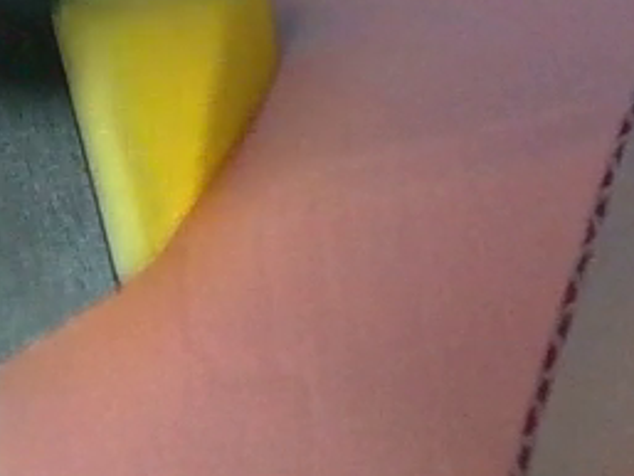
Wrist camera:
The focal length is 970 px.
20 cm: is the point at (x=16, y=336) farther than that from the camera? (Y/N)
N
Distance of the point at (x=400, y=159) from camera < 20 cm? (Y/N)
Y
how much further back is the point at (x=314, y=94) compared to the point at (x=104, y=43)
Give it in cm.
about 2.9 cm
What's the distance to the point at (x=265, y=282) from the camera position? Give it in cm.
about 13.4 cm
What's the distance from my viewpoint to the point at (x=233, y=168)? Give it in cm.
about 13.6 cm
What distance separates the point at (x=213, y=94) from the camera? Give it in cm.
about 12.4 cm
